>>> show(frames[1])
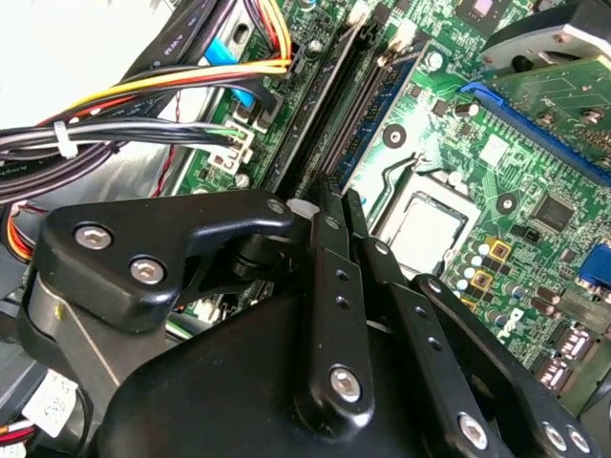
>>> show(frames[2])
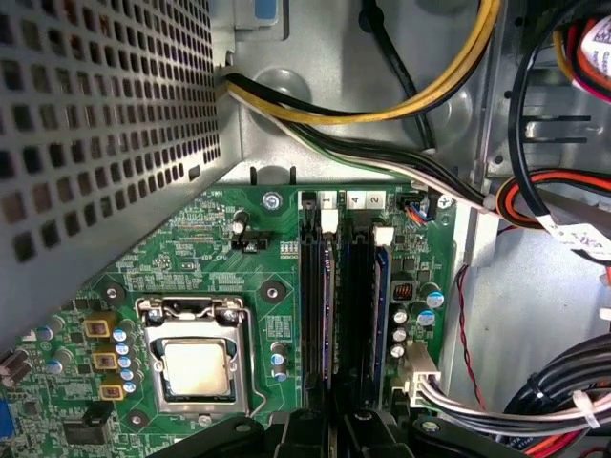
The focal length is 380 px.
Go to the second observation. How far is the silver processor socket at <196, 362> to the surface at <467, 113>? about 16.7 cm
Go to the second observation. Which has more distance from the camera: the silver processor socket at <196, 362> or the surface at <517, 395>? the silver processor socket at <196, 362>
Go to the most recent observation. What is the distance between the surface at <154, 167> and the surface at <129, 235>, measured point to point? about 1.7 cm
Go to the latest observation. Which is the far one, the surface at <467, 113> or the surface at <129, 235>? the surface at <467, 113>
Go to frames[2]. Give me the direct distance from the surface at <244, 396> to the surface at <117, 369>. about 6.5 cm
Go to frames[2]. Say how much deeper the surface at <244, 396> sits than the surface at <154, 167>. about 11.6 cm
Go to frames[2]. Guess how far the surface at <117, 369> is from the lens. about 18.8 cm
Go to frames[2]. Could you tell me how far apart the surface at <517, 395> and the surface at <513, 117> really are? about 10.9 cm
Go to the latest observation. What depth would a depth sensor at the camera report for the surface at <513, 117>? about 9.6 cm
